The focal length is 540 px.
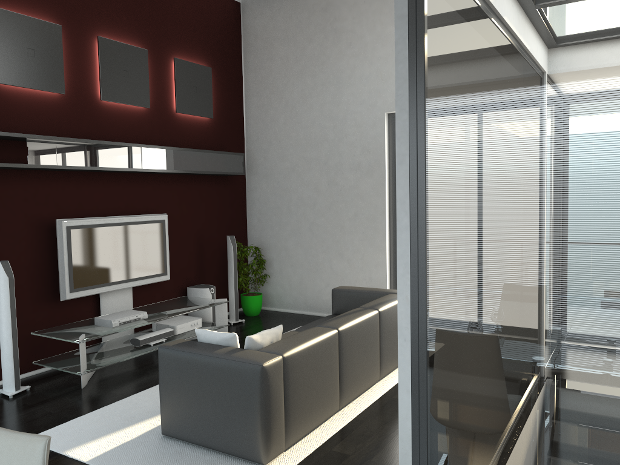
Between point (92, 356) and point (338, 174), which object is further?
point (338, 174)

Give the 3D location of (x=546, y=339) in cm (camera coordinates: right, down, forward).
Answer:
(76, 34, 172)

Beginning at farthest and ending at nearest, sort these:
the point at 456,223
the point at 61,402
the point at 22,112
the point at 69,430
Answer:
1. the point at 22,112
2. the point at 61,402
3. the point at 69,430
4. the point at 456,223

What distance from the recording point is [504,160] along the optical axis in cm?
175

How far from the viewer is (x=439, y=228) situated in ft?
6.15

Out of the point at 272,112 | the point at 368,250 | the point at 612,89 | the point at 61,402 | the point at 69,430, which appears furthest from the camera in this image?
the point at 272,112

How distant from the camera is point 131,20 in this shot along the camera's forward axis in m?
6.16

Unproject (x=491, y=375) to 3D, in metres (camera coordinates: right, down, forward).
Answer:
(0.62, 0.48, 1.82)

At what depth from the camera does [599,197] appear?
161 centimetres

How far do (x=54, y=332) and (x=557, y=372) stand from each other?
4730 mm

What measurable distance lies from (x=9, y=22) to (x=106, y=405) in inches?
140

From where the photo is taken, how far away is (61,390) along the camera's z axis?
4768 millimetres

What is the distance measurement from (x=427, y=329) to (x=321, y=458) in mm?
1896

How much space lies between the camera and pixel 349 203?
281 inches

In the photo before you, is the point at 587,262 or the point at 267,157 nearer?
the point at 587,262

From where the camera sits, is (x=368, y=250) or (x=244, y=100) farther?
(x=244, y=100)

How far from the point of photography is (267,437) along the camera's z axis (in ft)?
10.9

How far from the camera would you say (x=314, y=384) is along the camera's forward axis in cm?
377

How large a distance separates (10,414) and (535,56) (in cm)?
448

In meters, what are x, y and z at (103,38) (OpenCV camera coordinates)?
(-2.22, -2.09, 5.78)

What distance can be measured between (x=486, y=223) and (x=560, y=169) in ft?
0.92

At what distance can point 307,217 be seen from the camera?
7497 mm

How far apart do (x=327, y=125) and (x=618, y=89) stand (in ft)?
19.0
